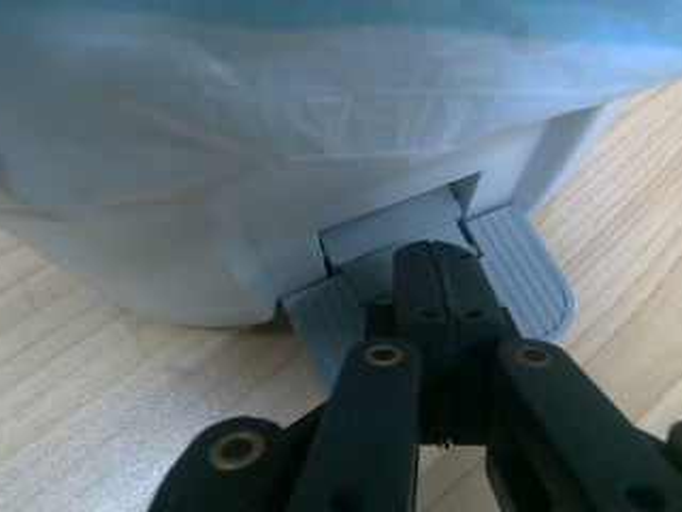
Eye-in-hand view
What's the distance to the spot at (x=20, y=252) from the camera position?
(1) 23 millimetres
(2) 42 millimetres
(3) 138 millimetres
(4) 76 millimetres
3
How far away does the spot at (x=661, y=156) sit from the point where this was shot?
(1) 145 millimetres
(2) 72 millimetres
(3) 36 millimetres
(4) 290 millimetres
1
Work out whether the spot at (x=646, y=114) or the spot at (x=514, y=387) is the more distant one.
(1) the spot at (x=646, y=114)
(2) the spot at (x=514, y=387)
1
Tell me if the spot at (x=158, y=449) is nearer to the camera than 200 millimetres.
(1) No
(2) Yes
2
i need the depth for the spot at (x=540, y=306)
(1) 49 millimetres
(2) 96 millimetres
2
Give me the range from the camera to the spot at (x=523, y=491).
(1) 290 millimetres
(2) 62 millimetres
(3) 135 millimetres
2
How much is the distance from the spot at (x=158, y=449) to the spot at (x=661, y=156)?
(1) 172 millimetres
(2) 81 millimetres
1
